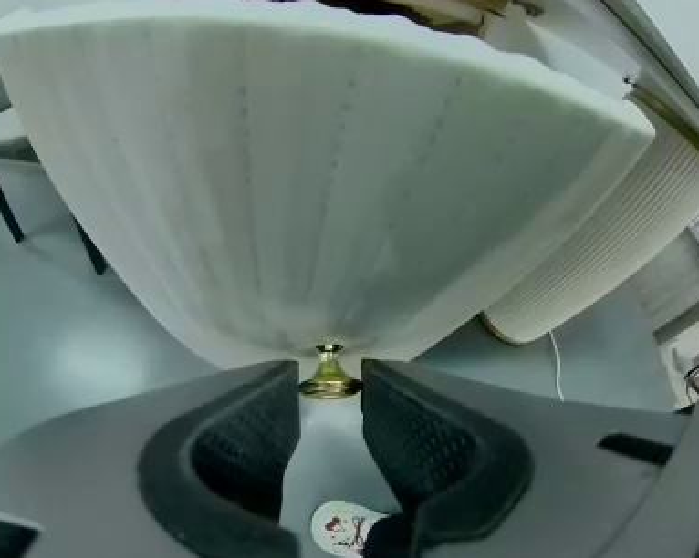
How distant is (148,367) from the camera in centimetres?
61.1

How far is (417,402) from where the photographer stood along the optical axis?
0.08 m

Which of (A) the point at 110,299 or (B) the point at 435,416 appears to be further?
(A) the point at 110,299

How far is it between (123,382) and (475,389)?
2.680ft

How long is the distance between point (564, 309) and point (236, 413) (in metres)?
0.81

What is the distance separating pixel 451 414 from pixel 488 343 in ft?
2.80

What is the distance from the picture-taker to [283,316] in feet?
0.35

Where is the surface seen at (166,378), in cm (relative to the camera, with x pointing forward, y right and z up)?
(61.1, -44.6, -26.7)

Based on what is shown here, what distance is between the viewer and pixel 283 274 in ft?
0.31

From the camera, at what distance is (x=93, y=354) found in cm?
57.8

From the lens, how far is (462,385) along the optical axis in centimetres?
7.8

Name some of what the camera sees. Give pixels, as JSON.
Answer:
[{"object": "little brass knob", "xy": [327, 372]}]

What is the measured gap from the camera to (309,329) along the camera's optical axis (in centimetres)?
11.3

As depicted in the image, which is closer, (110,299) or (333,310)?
(333,310)

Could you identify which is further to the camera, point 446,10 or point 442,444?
point 446,10

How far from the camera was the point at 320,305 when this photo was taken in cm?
10.5

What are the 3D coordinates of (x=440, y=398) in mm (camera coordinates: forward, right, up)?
(73, 25, -33)

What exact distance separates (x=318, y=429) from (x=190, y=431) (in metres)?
0.66
